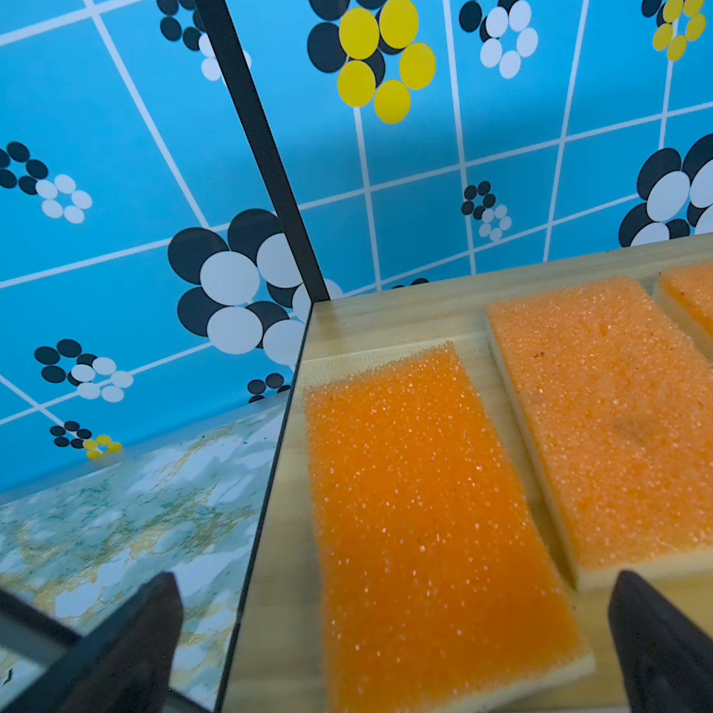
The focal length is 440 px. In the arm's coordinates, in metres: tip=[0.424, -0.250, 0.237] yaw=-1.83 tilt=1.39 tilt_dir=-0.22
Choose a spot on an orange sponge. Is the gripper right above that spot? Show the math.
Orange sponge: at (449, 627)
Spot straight below the gripper: (413, 656)
Offset right in the picture: about 0.010 m
Offset up in the picture: about 0.006 m
Picture right, in the arm's axes = (cos(yaw), sin(yaw)) = (cos(-1.83), sin(-1.83)) = (-0.256, -0.967)
Picture up, in the arm's axes = (-sin(yaw), cos(yaw)) = (0.967, -0.256)
Move = offset right * picture right + offset up * picture up = 0.010 * (-0.256, -0.967) + 0.006 * (0.967, -0.256) = (0.003, -0.011) m
Target = tip + move = (0.424, -0.250) + (0.003, -0.011) = (0.427, -0.261) m
Length of the move = sqrt(0.003^2 + (-0.011)^2) = 0.011 m
Lined up (within 0.02 m)? 0.011 < 0.02, so yes
